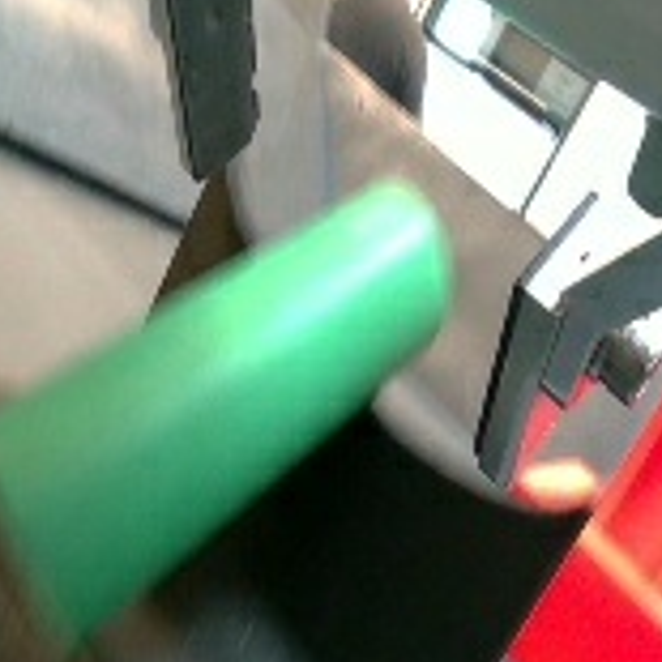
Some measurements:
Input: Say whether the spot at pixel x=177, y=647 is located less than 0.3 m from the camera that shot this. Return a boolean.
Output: True
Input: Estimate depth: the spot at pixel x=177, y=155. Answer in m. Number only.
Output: 0.442
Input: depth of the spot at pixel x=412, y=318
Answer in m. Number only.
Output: 0.147
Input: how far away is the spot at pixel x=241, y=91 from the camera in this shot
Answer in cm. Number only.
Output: 16.3
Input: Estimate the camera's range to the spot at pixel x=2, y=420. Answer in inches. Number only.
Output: 3.9
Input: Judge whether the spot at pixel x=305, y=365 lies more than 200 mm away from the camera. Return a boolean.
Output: False
